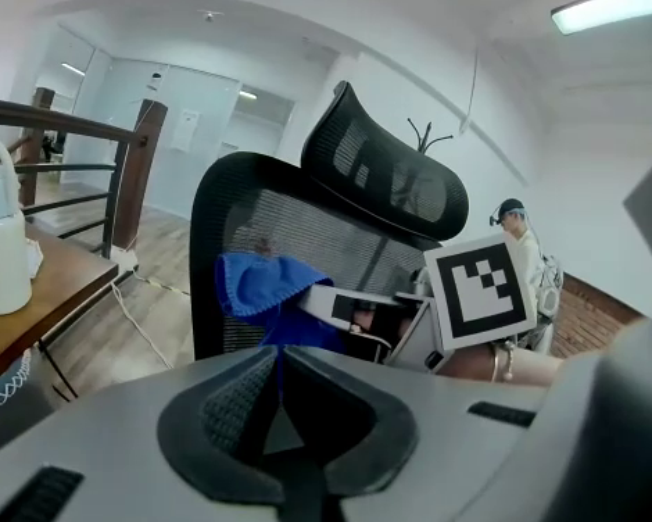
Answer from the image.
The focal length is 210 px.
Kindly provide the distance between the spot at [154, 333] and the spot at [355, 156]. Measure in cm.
132.8 centimeters.
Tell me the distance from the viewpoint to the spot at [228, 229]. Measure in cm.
20.6 centimeters.
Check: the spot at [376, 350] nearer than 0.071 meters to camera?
No.
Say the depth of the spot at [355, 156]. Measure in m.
0.261 meters.
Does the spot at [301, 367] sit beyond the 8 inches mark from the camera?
No.
